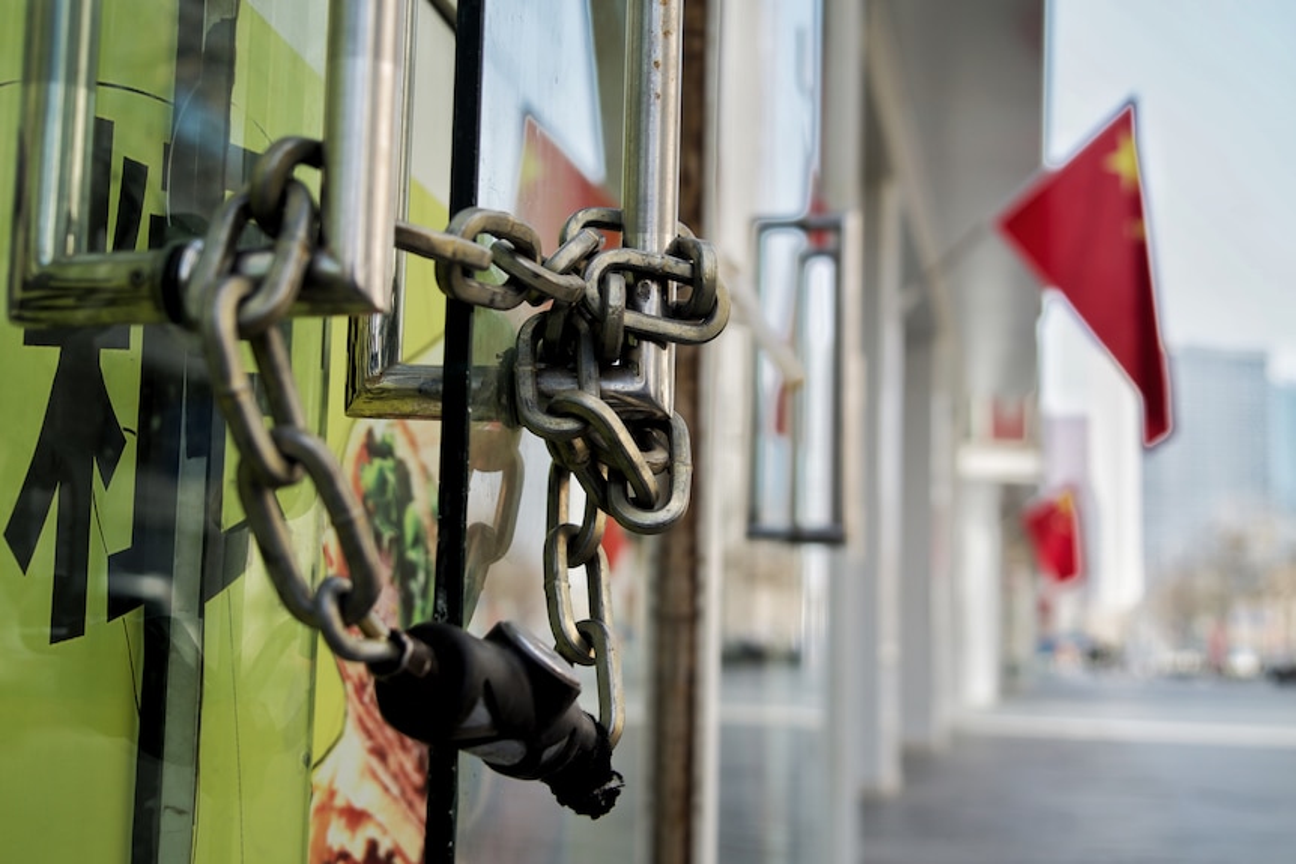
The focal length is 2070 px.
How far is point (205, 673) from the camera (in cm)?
144.9
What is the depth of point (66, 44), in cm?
127.1
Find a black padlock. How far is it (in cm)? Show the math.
Location: (499, 708)
Edges: (394, 636), (620, 777)
Span in the image = sqrt((620 - 394)^2 + (777 - 636)^2) = 266 px
True span: about 16.4 cm
Depth = focal length * true span / span in the image = 2070 * 16.4 / 266 = 127.6 cm
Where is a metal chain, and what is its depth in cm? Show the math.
Location: (542, 346)
Edges: (185, 314), (690, 468)
Span in the image = sqrt((690 - 185)^2 + (468 - 314)^2) = 528 px
True span: about 33.3 cm
Depth = focal length * true span / span in the image = 2070 * 33.3 / 528 = 130.6 cm
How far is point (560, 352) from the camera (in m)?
1.33
